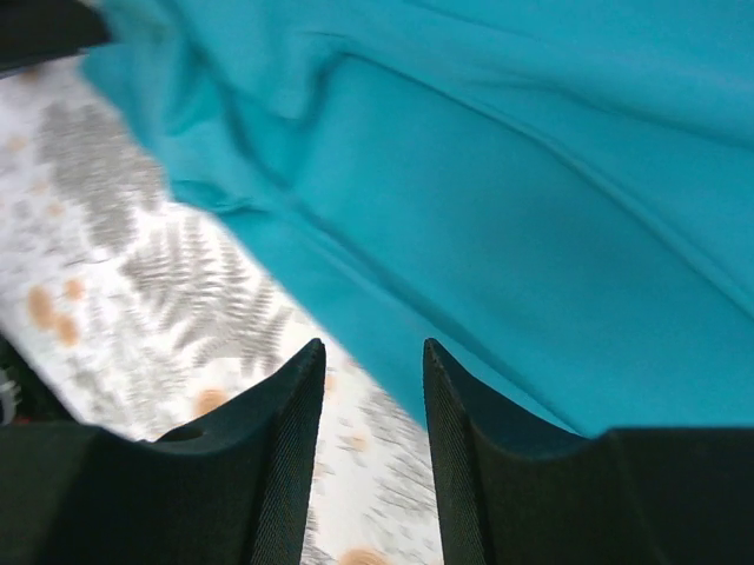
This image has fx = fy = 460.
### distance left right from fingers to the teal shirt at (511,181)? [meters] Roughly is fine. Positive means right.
+0.06

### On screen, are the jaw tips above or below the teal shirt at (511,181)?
below

